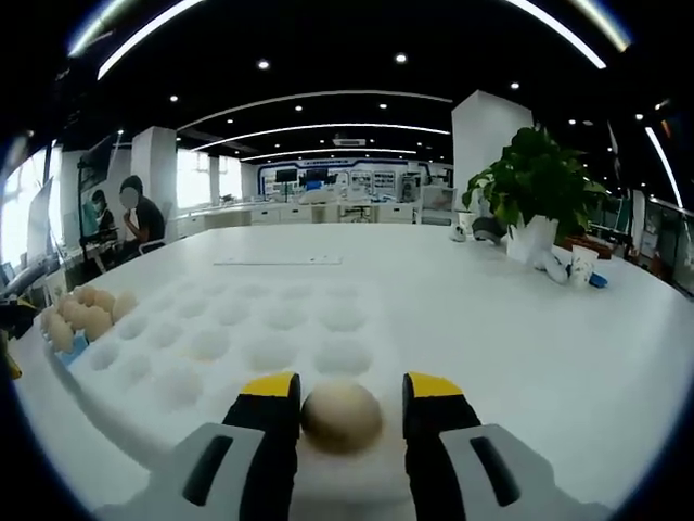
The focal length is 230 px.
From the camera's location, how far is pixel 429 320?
0.245 meters

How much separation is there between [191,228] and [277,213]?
1400 millimetres

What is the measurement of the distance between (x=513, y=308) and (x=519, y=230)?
0.915ft

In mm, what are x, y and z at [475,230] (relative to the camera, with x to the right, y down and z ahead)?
(418, -129, 680)

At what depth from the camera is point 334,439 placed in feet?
0.257

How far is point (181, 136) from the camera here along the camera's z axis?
3.511 meters

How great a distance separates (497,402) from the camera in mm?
124

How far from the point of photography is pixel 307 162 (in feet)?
18.475

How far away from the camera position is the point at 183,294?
0.233 meters

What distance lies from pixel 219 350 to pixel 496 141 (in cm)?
354.8

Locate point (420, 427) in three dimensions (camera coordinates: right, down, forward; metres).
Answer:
(0.024, 0.055, 0.064)

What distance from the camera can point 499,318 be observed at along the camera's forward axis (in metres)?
0.238

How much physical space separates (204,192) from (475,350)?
258.74 inches

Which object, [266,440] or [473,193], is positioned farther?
[473,193]

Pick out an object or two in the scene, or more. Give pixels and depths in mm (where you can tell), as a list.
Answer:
- white tray (232,347): 154 mm
- egg (342,416)

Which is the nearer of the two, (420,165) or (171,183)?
(171,183)

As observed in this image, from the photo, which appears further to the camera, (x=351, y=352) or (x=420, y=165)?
(x=420, y=165)

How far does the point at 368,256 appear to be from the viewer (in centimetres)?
48.9
